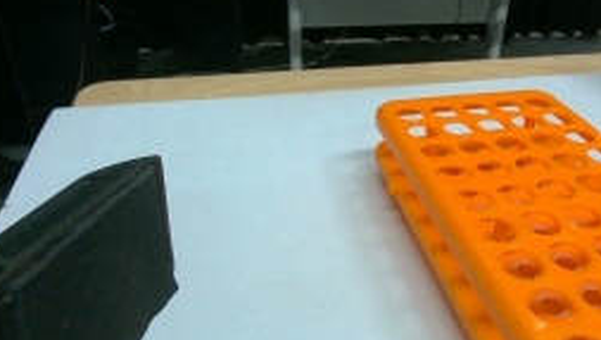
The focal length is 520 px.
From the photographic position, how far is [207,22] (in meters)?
1.76

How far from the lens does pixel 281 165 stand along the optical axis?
1.161 ft

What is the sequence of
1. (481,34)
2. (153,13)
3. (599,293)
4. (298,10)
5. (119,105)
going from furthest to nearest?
(481,34)
(153,13)
(298,10)
(119,105)
(599,293)

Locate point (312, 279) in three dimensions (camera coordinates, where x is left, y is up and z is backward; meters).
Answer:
(-0.007, -0.055, -0.264)

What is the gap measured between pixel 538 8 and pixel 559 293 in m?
2.52

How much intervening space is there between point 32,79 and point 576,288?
1.44 metres

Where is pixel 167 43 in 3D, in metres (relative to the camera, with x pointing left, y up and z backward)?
(0.481, 0.464, -1.970)

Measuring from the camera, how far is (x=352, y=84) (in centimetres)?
50.9

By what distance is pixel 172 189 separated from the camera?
13.18 inches

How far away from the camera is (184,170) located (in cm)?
35.1

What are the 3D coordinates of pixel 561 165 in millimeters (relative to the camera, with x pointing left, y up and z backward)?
(-144, 2, -268)

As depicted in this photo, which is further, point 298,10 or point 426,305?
point 298,10

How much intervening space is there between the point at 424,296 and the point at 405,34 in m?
2.22

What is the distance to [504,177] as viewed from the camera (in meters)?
0.25

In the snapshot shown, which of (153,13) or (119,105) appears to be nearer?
(119,105)

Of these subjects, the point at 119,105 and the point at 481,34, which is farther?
the point at 481,34

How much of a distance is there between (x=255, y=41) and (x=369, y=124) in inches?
75.34

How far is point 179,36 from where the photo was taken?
1.90 m

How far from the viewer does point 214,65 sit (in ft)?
6.03

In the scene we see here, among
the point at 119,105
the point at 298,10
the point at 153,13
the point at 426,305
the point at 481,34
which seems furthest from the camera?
the point at 481,34

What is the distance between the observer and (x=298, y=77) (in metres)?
0.53

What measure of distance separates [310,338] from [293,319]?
13 millimetres
